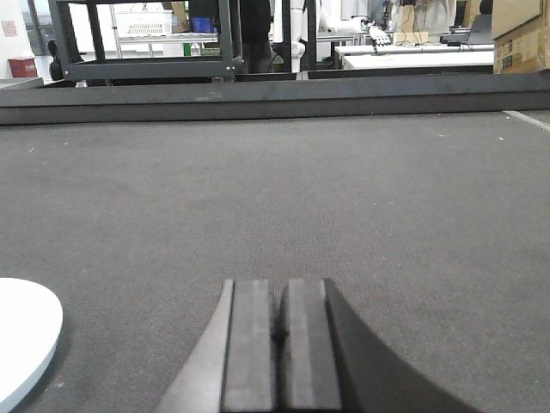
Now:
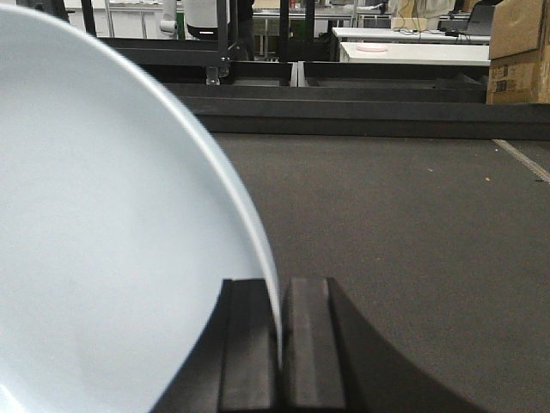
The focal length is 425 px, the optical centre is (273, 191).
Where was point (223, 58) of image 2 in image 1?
[228, 68]
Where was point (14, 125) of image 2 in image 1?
out of view
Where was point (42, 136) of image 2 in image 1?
out of view
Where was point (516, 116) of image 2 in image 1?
[525, 85]
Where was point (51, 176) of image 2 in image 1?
out of view
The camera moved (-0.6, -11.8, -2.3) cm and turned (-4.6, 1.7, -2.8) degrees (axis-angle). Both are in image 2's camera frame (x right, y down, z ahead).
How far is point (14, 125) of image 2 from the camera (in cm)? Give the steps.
Match in image 1: out of view, so can't triangulate
Depth ≈ 16.3 cm
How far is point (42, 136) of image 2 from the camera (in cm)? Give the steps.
Match in image 1: out of view, so can't triangulate
Depth ≈ 16.1 cm
